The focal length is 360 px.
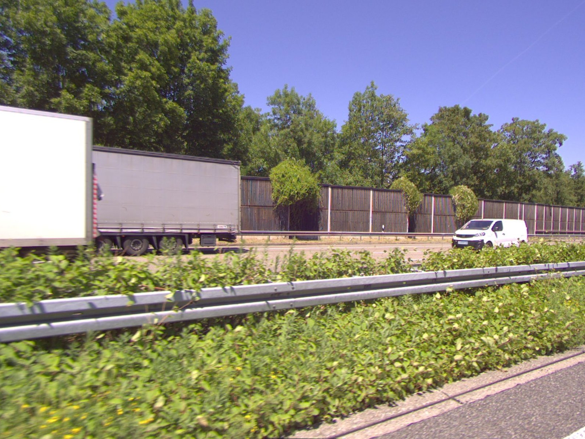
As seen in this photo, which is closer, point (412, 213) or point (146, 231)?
point (146, 231)

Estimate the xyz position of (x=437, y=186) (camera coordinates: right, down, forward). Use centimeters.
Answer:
(1528, -338, 3740)

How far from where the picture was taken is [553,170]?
54.8 meters

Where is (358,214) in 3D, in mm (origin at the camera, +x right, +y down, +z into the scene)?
(5670, -393, 30478)

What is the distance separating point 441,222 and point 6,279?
1444 inches

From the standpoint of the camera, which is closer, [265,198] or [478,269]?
[478,269]

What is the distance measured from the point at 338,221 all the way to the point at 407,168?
422 inches

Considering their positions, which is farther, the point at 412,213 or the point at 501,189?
the point at 501,189

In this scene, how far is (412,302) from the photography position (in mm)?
5141

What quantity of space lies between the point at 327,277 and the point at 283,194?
2007 centimetres

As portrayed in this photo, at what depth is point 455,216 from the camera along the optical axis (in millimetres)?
35718

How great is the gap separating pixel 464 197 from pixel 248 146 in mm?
22018

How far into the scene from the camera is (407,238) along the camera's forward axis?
29947 millimetres

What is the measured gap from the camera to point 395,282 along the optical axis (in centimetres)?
505

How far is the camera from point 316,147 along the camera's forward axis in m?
31.2

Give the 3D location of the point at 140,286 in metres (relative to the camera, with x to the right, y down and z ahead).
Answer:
(-1.49, 0.63, 3.56)

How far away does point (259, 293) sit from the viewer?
4.00m

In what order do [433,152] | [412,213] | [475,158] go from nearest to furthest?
[412,213] → [433,152] → [475,158]

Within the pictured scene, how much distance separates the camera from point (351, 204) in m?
30.0

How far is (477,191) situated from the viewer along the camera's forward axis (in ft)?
138

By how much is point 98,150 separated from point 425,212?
106ft

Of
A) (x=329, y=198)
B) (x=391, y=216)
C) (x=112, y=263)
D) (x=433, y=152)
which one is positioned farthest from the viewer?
(x=433, y=152)

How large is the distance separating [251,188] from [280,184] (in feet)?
28.9
